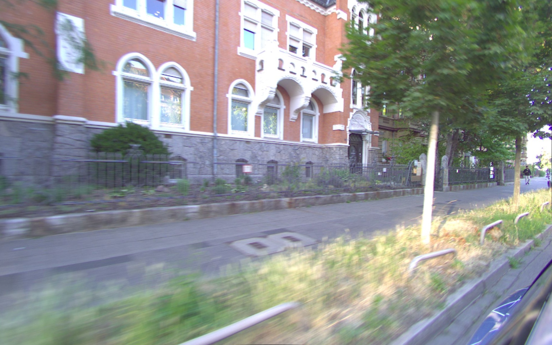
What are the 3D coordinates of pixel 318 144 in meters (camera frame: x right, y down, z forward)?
(2.92, -1.51, 17.79)

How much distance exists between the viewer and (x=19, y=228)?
4.54 m

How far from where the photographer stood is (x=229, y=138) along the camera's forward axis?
13813mm

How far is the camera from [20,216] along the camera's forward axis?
463 cm

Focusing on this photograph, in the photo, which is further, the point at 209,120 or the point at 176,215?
the point at 209,120

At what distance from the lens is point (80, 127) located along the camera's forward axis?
30.9ft

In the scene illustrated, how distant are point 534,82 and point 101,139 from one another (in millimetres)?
12382

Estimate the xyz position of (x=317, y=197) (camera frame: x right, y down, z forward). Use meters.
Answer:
(1.42, 0.85, 9.04)

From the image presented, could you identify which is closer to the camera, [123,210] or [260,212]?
[123,210]

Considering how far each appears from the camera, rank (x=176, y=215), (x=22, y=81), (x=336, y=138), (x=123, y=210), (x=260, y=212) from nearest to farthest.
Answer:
(x=123, y=210) → (x=176, y=215) → (x=260, y=212) → (x=22, y=81) → (x=336, y=138)

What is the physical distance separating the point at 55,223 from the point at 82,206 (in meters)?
0.91

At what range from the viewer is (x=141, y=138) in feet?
30.7

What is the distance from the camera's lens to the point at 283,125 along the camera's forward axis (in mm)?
15995

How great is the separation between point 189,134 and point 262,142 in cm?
401

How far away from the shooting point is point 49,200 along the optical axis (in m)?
5.88

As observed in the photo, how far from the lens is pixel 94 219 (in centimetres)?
521

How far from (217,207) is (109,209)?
2.23 meters

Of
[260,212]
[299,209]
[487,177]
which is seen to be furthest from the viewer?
[487,177]

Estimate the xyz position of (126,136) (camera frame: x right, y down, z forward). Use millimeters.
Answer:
(-4622, -1012, 9072)

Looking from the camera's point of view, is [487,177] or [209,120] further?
[487,177]

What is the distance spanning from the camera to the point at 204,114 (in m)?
13.0

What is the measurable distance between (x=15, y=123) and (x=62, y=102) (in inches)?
57.9

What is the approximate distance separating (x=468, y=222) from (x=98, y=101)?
40.2ft
